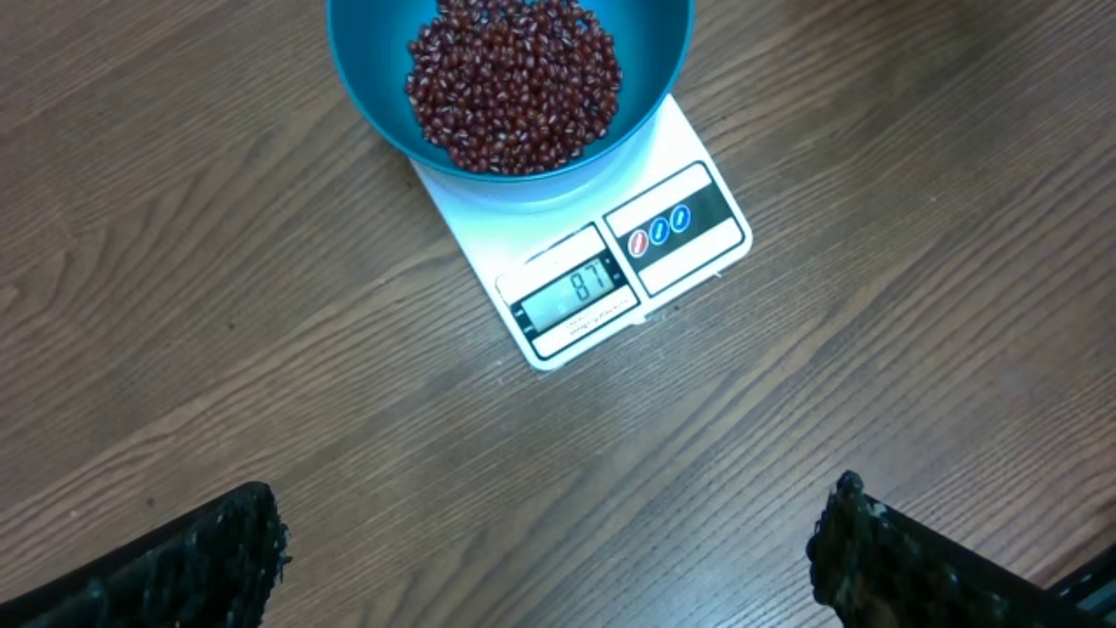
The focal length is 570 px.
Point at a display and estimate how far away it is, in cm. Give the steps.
Position in the image: (586, 285)
Edges: (530, 317), (605, 272)
Size in the image = sqrt((605 - 530)^2 + (317 - 272)^2) = 87 px
Real size ≈ 5.1 cm
Depth = focal length * real size / size in the image = 570 * 5.1 / 87 = 33.4 cm
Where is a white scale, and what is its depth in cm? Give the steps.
Position in the image: (590, 243)
Edges: (477, 272), (702, 145)
Size in the image = sqrt((702 - 477)^2 + (272 - 145)^2) = 258 px
Real size ≈ 15.2 cm
Depth = focal length * real size / size in the image = 570 * 15.2 / 258 = 33.6 cm
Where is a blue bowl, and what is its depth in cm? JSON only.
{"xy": [374, 27], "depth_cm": 28.9}
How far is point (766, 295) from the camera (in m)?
0.347
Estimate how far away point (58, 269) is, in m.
0.353
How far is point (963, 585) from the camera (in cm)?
6.5
